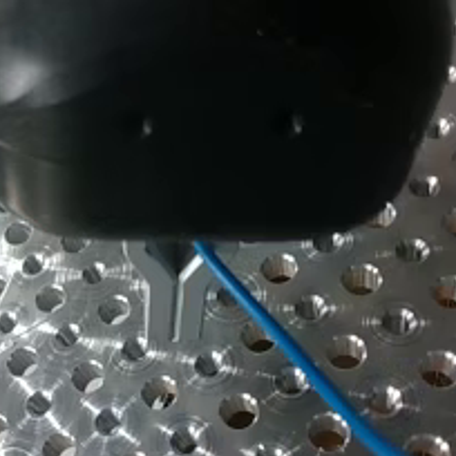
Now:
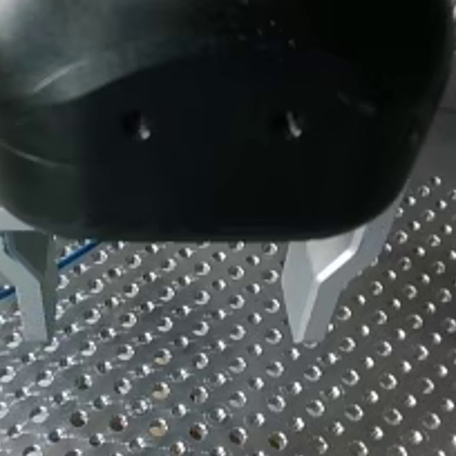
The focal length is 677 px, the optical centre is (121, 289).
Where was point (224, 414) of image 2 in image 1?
out of view
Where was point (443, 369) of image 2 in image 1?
out of view
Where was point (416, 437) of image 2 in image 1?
out of view
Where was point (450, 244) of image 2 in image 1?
out of view
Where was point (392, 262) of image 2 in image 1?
out of view
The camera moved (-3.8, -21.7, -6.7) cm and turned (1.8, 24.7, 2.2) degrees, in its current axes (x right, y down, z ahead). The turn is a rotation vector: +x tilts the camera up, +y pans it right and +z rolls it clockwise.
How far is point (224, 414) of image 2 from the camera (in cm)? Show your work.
Match in image 1: out of view, so can't triangulate
Depth by eye ~ 34.1 cm
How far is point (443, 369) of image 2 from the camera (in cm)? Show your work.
Match in image 1: out of view, so can't triangulate
Depth by eye ~ 36.3 cm
